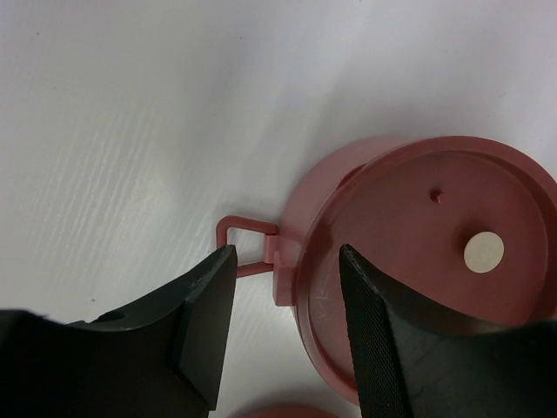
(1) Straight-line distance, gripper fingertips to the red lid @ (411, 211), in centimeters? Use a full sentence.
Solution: The gap from the gripper tips to the red lid @ (411, 211) is around 6.3 centimeters.
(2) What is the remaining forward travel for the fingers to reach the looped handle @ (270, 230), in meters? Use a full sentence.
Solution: Looking down the gripper's axis, the fingertips are behind the looped handle @ (270, 230) by 0.045 meters.
